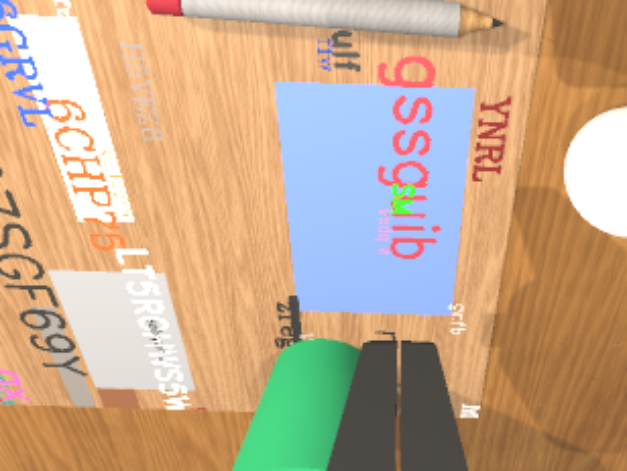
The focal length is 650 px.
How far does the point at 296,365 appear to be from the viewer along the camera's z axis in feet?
1.22

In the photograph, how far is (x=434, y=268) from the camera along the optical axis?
0.34m

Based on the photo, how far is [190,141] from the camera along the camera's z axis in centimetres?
30.1

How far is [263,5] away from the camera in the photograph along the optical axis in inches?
9.35

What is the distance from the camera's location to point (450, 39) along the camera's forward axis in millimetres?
249

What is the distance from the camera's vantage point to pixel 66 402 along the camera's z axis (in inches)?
17.84

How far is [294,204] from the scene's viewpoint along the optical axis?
31.9 cm

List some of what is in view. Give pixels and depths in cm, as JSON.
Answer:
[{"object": "marker", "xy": [312, 9], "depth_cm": 23.6}, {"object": "cup", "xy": [290, 443], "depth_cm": 32.6}]

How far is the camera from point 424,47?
9.97 inches
